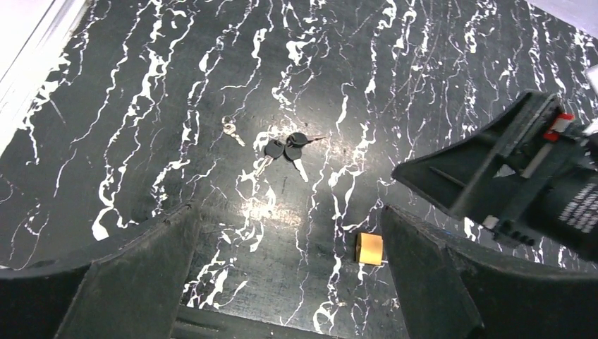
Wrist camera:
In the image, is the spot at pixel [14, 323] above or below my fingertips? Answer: below
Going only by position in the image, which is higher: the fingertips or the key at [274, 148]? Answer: the key at [274, 148]
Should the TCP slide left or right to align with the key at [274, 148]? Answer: left
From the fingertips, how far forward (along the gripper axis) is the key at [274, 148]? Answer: ~0.187 m
